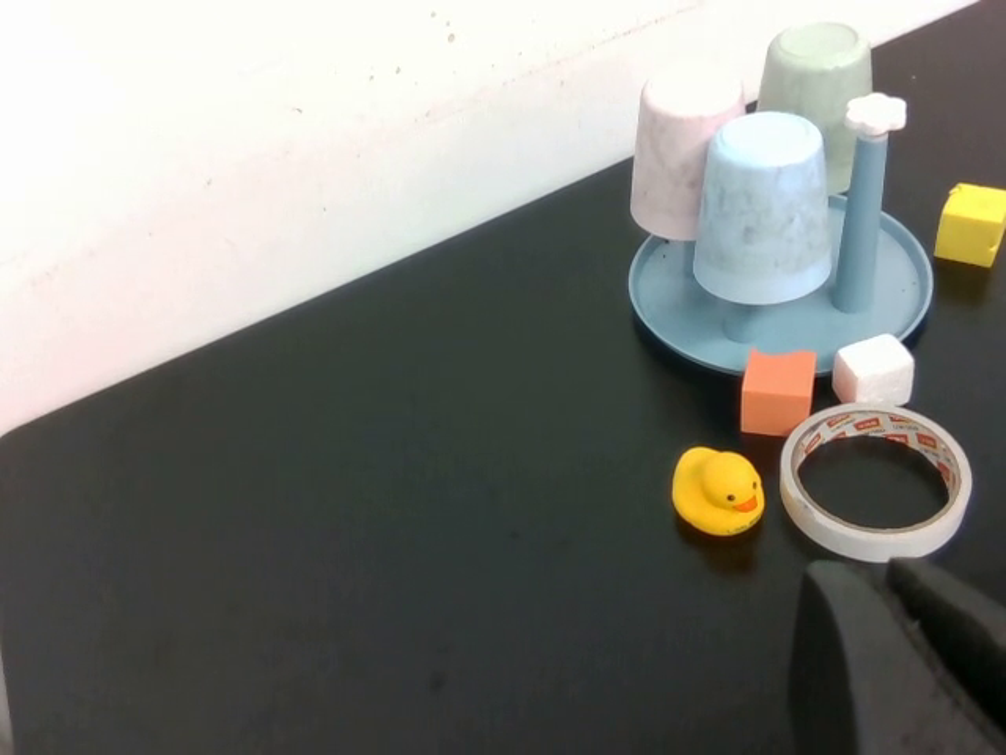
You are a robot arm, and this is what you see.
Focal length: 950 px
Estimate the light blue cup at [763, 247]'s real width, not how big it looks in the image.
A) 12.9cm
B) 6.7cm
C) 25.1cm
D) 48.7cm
B
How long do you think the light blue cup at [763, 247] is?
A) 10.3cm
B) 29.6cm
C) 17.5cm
A
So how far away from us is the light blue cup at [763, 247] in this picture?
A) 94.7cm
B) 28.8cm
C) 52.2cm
C
